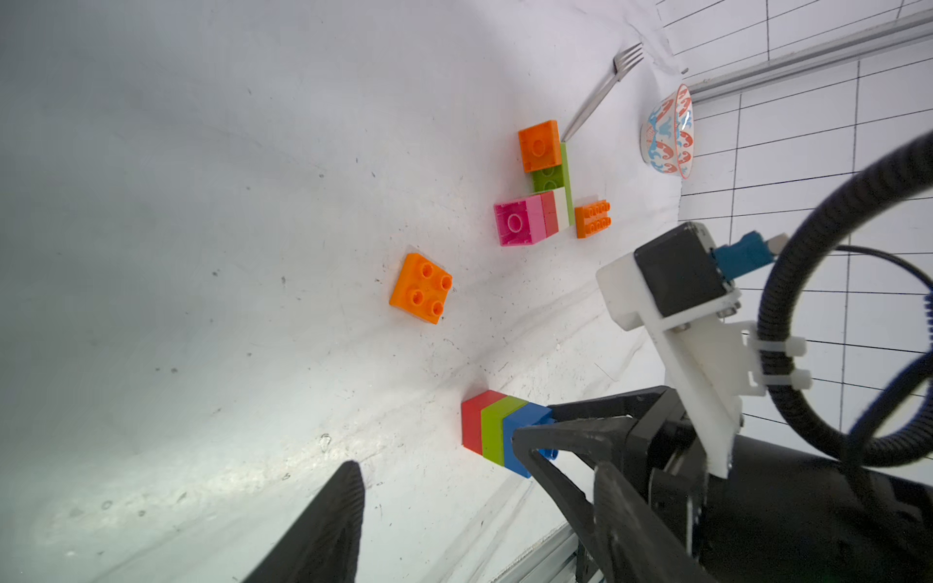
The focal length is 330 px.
[request] From the camera's view, which side of the gripper is the small orange brick at (594,221) on, left or right?
[reply] Right.
[request] After a vertical cut through the gripper's center, which piece, left or right, should I keep to hold on to the small orange brick at (594,221)?
[reply] Right.
[request] Going from the top of the image toward the bottom, which do you get to later: the long green brick at (507,405) or the small orange brick at (594,221)?
[reply] The long green brick.
